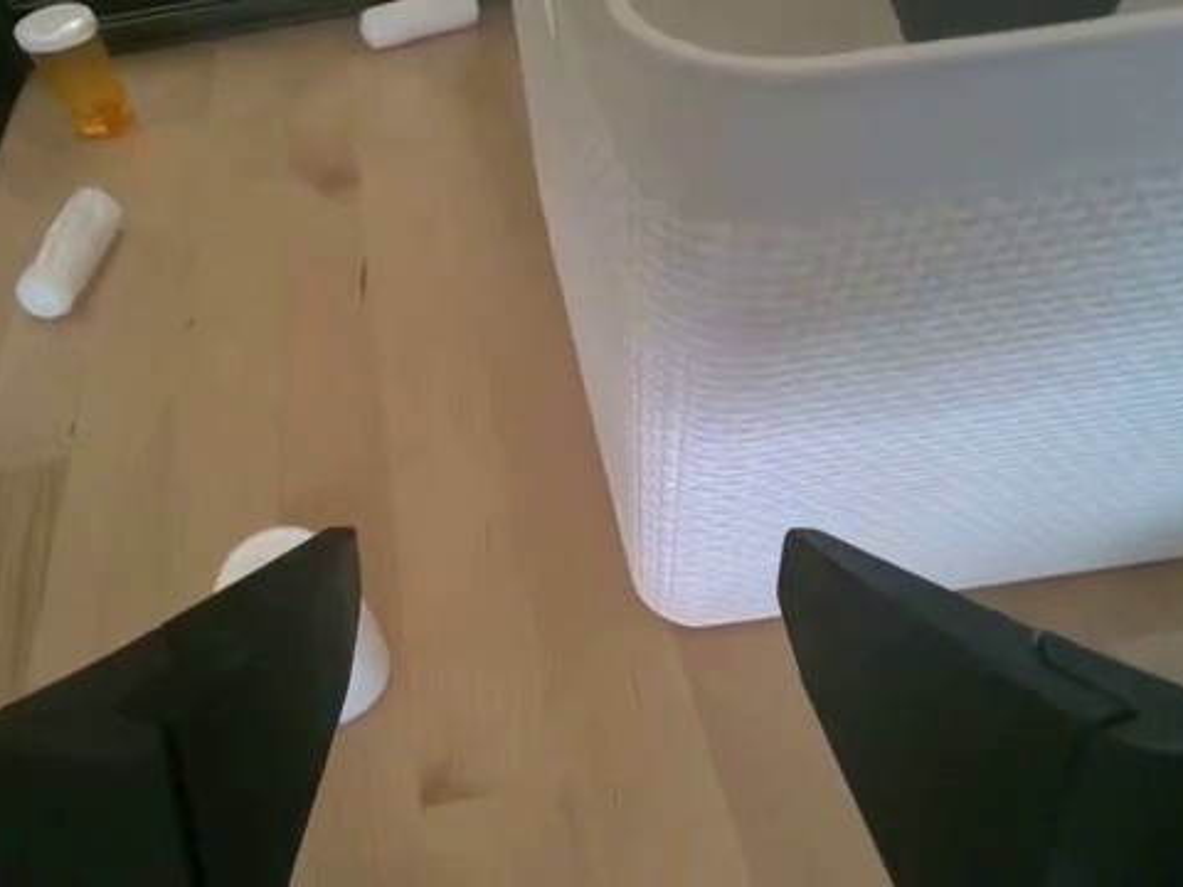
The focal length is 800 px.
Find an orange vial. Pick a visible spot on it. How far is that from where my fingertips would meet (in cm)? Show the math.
Where the fingertips would meet: pixel (581, 583), depth ≈ 10.9 cm
Orange vial: pixel (102, 102), depth ≈ 49.6 cm
Ahead = object depth - fingertip depth = 49.6 - 10.9 = 38.7 cm
Right of the fingertips ≈ -26.2 cm
Down from the fingertips ≈ -23.4 cm
Distance = sqrt(ahead^2 + right^2 + down^2) = sqrt(38.7^2 + (-26.2)^2 + (-23.4)^2) = 52.3 cm
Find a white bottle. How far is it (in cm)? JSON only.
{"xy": [87, 225], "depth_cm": 42.1}
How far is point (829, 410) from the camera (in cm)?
16.6
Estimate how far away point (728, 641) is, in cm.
27.6
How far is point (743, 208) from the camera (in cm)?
12.0
